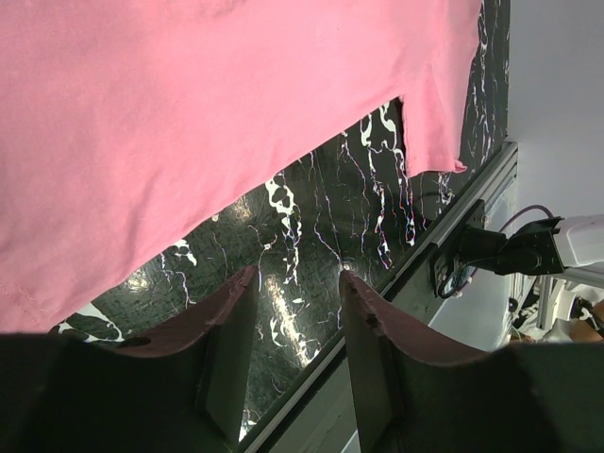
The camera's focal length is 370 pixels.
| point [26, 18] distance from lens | 16.4 centimeters |
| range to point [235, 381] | 10.6 centimeters |
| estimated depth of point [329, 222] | 35.7 centimeters |
